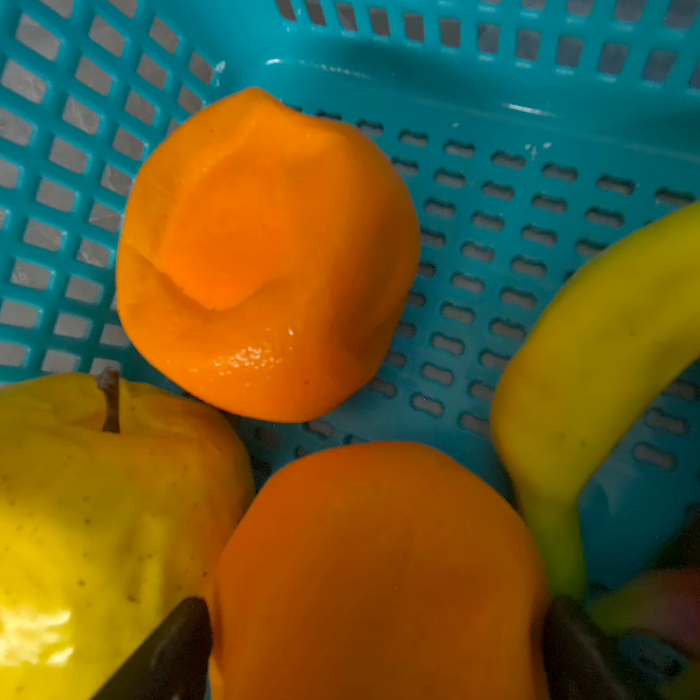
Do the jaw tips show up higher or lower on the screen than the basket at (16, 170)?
In the frame, the jaw tips appear lower than the basket at (16, 170).

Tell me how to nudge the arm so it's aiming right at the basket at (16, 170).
Slide 9.0 cm to the left and 7.4 cm up.

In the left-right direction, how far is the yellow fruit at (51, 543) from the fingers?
Estimate: 5.8 cm to the left.

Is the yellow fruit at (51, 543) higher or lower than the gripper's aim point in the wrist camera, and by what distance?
2.1 cm up in the wrist view.

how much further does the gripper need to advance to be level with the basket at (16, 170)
Still 6.5 cm.

